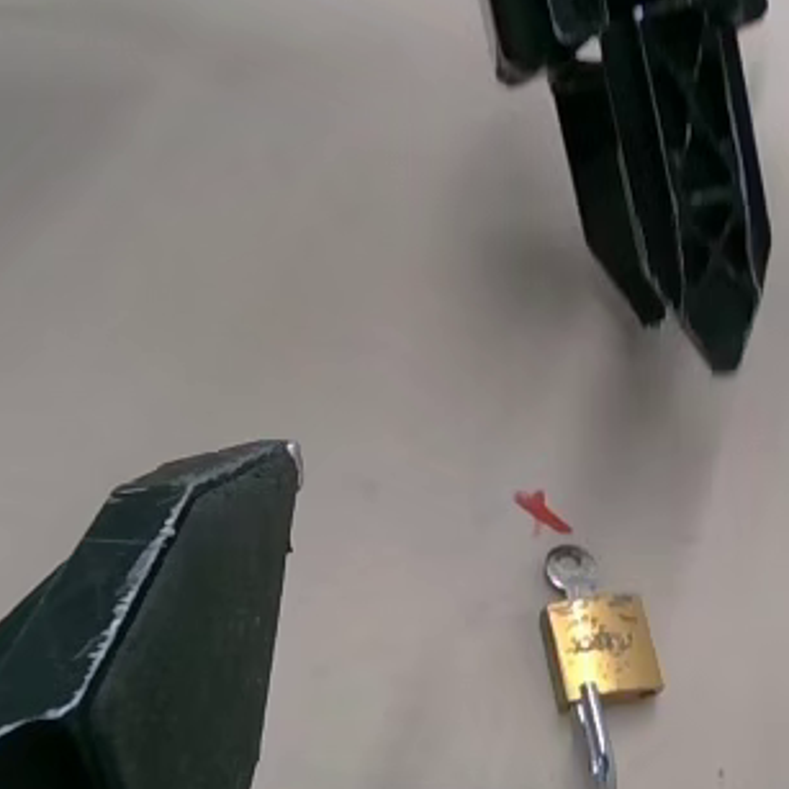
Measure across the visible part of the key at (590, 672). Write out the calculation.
Physical span ≈ 2.4 cm
Opposite edges: (552, 681), (655, 658)
Apparent span = √((655 − 552)² + (681 − 658)²) = 106 px
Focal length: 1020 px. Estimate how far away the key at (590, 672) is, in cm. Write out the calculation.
Depth = focal length × physical span / apparent span = 1020 × 2.4 / 106 = 23.1 cm
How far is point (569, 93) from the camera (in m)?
0.25
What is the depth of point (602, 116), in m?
0.25
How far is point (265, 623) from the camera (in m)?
0.09
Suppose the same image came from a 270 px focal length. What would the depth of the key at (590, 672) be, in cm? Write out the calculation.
Depth = focal length × physical span / apparent span = 270 × 2.4 / 106 = 6.1 cm
